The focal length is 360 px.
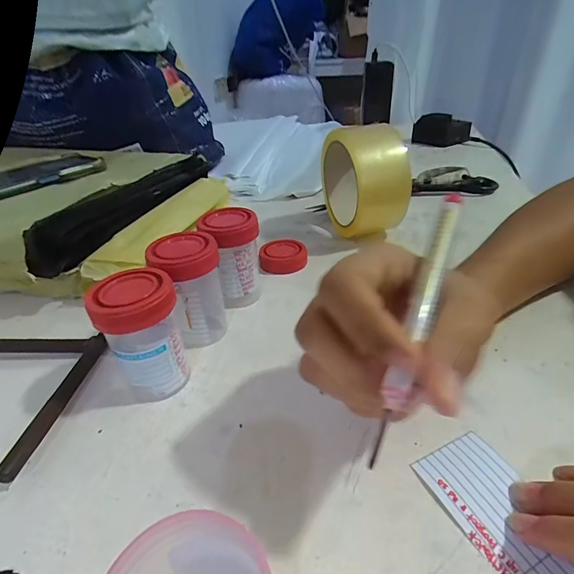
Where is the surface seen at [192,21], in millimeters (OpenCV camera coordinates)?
(-311, -872, 1193)

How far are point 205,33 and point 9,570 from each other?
58.88 inches

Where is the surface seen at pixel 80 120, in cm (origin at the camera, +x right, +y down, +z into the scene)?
(-25.1, -20.3, 44.1)

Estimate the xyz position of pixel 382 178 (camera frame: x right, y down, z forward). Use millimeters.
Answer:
(86, -98, 327)

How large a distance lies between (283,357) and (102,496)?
4.59 inches

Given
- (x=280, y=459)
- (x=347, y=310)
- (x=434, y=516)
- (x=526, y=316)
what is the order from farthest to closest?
(x=526, y=316) → (x=280, y=459) → (x=434, y=516) → (x=347, y=310)

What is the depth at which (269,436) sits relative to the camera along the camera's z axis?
185 millimetres

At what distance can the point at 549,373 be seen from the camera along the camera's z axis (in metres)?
0.207

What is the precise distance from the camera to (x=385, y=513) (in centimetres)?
15.1

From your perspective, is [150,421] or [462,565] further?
[150,421]

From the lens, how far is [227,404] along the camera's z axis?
203 mm

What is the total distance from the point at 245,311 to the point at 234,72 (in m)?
1.578

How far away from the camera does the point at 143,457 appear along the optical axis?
0.181 meters

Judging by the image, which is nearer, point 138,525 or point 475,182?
point 138,525

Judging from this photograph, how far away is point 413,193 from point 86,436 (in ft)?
1.372

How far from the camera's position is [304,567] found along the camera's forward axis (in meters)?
0.137

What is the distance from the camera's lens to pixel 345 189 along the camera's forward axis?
38.0 centimetres

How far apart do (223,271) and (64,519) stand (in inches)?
6.40

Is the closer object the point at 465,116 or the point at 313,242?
the point at 313,242

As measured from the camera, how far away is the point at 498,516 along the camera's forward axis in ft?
0.484

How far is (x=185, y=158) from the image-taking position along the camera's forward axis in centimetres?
40.6

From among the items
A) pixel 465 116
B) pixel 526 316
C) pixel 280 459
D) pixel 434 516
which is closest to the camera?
pixel 434 516

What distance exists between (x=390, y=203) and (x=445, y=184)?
0.171m
